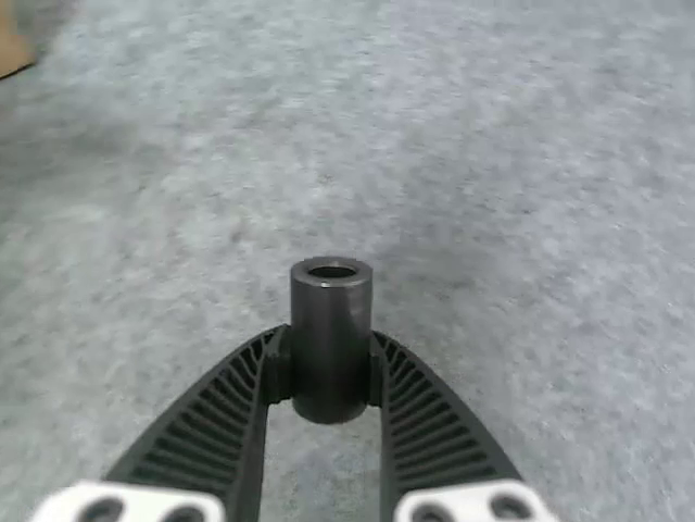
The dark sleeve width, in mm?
approx. 19 millimetres

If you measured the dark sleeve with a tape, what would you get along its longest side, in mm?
approx. 44 millimetres

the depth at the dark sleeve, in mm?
approx. 117 millimetres

